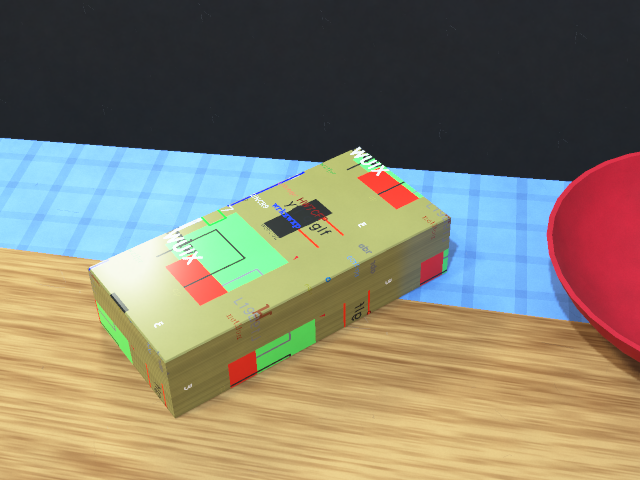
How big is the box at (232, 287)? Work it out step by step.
Real span ≈ 18.8 cm
Endpoints: (121, 348), (415, 190)
Apparent span = √((415 − 121)² + (348 − 190)²) = 334 px
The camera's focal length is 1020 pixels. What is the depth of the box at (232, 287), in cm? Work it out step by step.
Distance from the camera = focal length × real span ÷ apparent span = 1020 × 18.8 ÷ 334 = 57.4 cm
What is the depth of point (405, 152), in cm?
88.4
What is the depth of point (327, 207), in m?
0.578
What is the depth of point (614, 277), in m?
0.583
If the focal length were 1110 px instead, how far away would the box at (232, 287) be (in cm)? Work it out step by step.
Distance from the camera = focal length × real span ÷ apparent span = 1110 × 18.8 ÷ 334 = 62.5 cm
